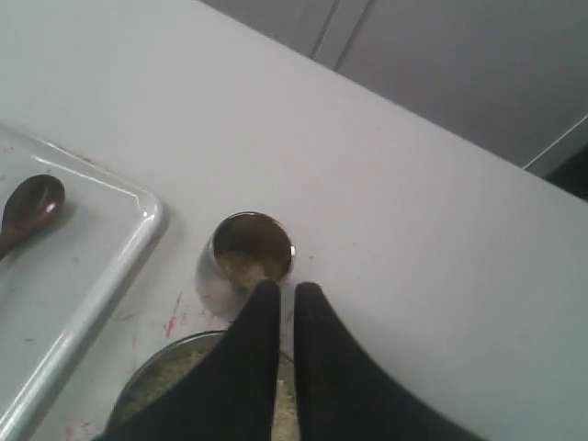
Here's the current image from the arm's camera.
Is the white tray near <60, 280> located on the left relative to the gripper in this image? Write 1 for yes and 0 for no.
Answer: 1
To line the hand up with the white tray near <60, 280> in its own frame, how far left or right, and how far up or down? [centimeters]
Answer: 17.7 cm to the left and 10.9 cm down
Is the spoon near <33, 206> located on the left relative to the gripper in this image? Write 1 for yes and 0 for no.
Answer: 1
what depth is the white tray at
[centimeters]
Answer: 35.3 cm
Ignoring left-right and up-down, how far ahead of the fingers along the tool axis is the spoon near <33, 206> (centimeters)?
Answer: 23.9 cm
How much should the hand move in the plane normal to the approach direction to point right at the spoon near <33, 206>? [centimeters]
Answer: 20.2 cm to the left and 5.8 cm down
